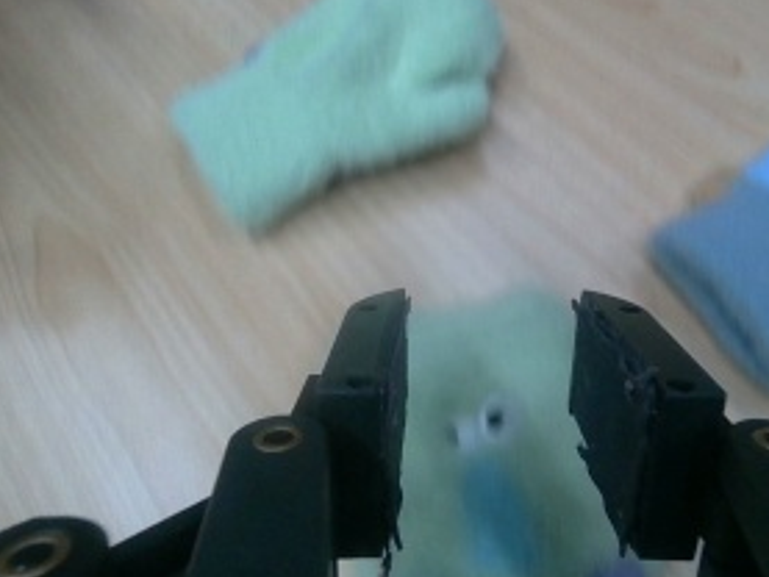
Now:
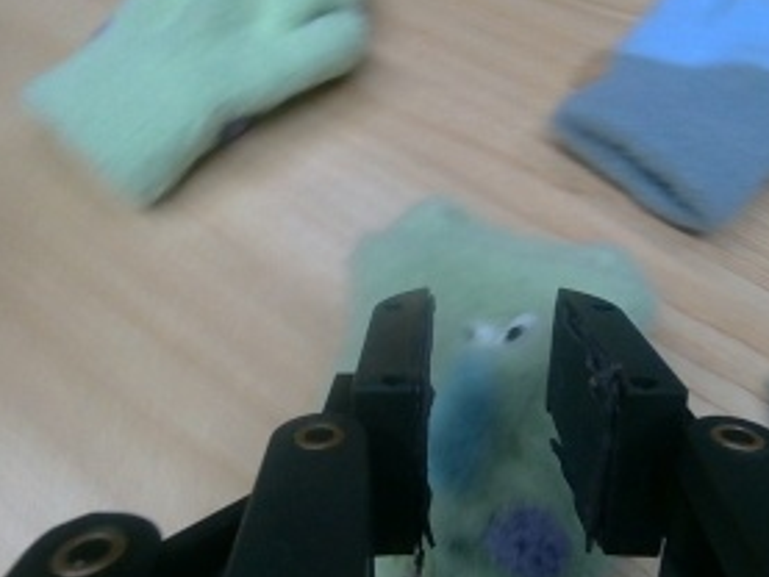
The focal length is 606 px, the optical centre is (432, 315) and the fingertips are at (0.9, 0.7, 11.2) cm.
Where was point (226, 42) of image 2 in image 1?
[354, 90]
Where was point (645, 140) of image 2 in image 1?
[738, 291]
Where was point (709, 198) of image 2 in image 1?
out of view
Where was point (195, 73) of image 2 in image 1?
[322, 115]
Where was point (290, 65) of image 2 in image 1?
[405, 124]
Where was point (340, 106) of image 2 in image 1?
[451, 172]
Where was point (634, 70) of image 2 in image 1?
[754, 202]
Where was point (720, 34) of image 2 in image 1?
out of view
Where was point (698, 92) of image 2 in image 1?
out of view
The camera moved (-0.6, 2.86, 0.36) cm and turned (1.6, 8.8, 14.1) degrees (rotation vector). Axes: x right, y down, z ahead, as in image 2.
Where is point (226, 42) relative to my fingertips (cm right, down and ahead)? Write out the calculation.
Same point in image 1: (354, 90)
Lens distortion: small
Corrected for the turn = (354, 90) rotated by (-1.6, -8.8, -14.1) degrees = (206, 139)
Shift in y = 139 - 42 = 97 px
Pixels from centre = 139 - 315 = -176 px
Depth = (focal length * move down - pixels from centre * move ahead) / shift = (606 * 2.86 - (-176) * 0.36) / 97 = (1733.16 - (-63.36)) / 97 = 1796.52 / 97 = 18.5 cm
Right of the camera = (x - centre x) * depth / focal length = (226 - 432) * 18.5 / 606 = -6.3 cm
Down from the camera = (y - centre y) * depth / focal length = (42 - 315) * 18.5 / 606 = -8.3 cm
Offset = (right, down, depth) - fingertips = (-6.3, -8.3, 18.5) - (0.9, 0.7, 11.2) = (-7.2, -9.0, 7.3) cm
Between the fingers? no
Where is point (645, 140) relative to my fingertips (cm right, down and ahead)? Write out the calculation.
Same point in image 1: (738, 291)
Lens distortion: small
Corrected for the turn = (738, 291) rotated by (-1.6, -8.8, -14.1) degrees = (617, 250)
Shift in y = 250 - 140 = 110 px
Pixels from centre = 250 - 315 = -65 px
Depth = (focal length * move down - pixels from centre * move ahead) / shift = (606 * 2.86 - (-65) * 0.36) / 110 = (1733.16 - (-23.4)) / 110 = 1756.56 / 110 = 16.0 cm
Right of the camera = (x - centre x) * depth / focal length = (645 - 432) * 16.0 / 606 = 5.6 cm
Down from the camera = (y - centre y) * depth / focal length = (140 - 315) * 16.0 / 606 = -4.6 cm
Offset = (right, down, depth) - fingertips = (5.6, -4.6, 16.0) - (0.9, 0.7, 11.2) = (4.7, -5.3, 4.8) cm
Between the fingers? no
